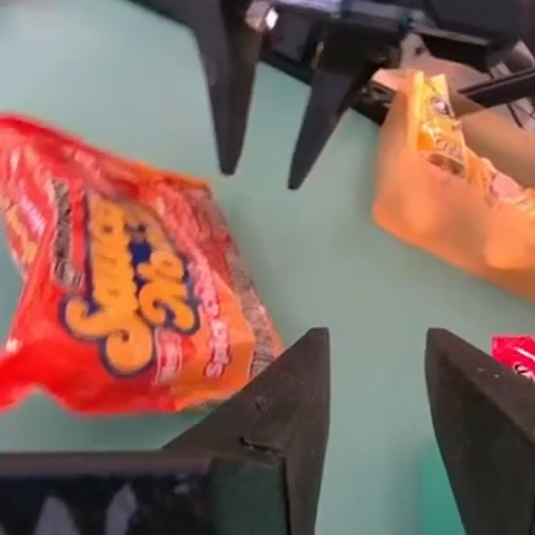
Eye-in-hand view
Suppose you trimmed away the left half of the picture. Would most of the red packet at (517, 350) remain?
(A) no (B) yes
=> B
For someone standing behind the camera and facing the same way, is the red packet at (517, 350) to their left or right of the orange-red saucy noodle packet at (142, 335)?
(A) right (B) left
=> A
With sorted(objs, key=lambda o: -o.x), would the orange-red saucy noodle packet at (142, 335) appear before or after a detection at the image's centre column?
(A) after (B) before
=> A
